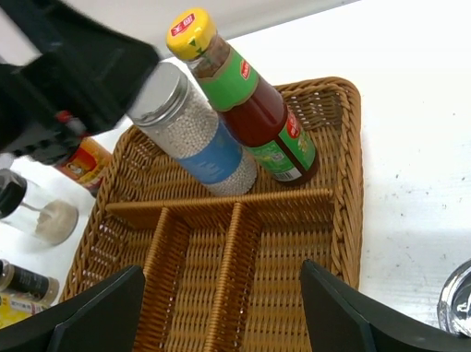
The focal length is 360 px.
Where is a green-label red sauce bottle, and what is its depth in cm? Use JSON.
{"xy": [255, 112], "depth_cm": 27.6}
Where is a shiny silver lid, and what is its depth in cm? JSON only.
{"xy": [159, 103], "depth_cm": 27.8}
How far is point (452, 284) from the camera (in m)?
0.262
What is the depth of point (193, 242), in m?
0.398
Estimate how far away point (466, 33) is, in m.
0.366
